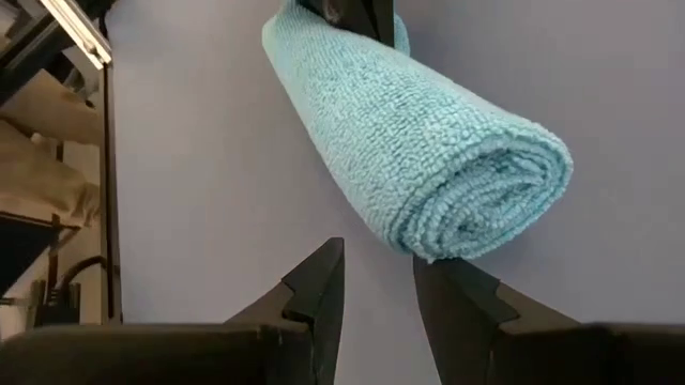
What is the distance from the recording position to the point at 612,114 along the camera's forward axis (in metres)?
0.16

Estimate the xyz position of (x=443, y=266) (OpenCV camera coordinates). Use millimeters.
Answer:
(24, 17, 82)

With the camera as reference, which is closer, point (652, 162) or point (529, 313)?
point (529, 313)

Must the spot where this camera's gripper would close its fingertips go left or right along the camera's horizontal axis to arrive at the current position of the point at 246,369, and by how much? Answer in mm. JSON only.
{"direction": "left", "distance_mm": 20}

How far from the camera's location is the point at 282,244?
0.21 metres

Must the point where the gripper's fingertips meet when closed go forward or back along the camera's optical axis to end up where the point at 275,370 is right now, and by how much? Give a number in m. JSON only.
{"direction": "back", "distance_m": 0.071}

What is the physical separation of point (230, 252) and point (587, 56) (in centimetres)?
23.1

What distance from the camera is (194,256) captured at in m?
0.24

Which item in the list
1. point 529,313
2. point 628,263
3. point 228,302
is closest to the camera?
point 529,313

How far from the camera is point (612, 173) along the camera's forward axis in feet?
0.48

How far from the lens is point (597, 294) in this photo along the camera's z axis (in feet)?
0.43

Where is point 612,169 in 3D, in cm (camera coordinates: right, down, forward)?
(11.6, -1.1, 14.8)

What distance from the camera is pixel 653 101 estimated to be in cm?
15.3

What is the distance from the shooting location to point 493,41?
206mm

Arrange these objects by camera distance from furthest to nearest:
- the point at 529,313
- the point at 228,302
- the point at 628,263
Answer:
the point at 228,302, the point at 628,263, the point at 529,313

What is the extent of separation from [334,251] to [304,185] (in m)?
0.13

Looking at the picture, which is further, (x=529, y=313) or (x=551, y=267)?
(x=551, y=267)

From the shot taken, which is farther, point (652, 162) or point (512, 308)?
point (652, 162)

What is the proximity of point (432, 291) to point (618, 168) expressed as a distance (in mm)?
119

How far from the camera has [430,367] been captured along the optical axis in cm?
14.5

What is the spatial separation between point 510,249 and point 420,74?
0.289 ft

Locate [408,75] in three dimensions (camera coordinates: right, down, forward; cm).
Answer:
(2.1, -3.9, 11.4)

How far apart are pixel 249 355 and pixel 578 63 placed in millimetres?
210

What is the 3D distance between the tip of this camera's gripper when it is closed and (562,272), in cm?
8.5

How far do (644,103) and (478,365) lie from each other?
16.0 cm

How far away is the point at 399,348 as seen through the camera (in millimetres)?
154

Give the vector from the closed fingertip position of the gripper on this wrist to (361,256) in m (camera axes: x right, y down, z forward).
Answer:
(-0.001, 0.014, 0.073)
